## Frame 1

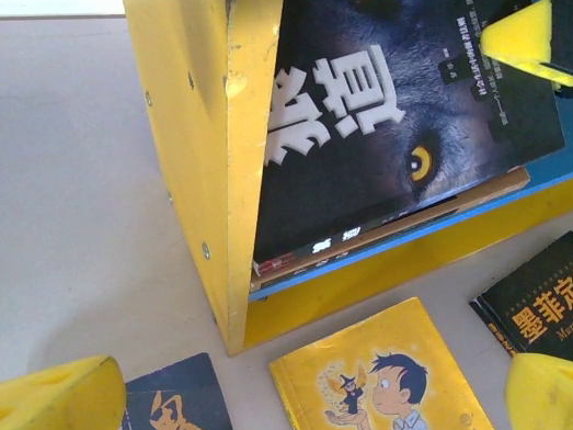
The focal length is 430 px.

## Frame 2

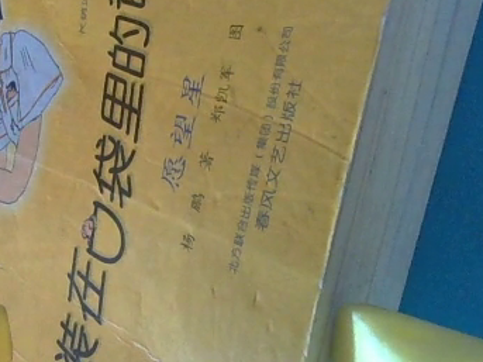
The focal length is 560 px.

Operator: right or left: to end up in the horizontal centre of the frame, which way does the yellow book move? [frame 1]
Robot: Left.
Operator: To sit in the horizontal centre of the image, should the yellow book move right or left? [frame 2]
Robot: Right.
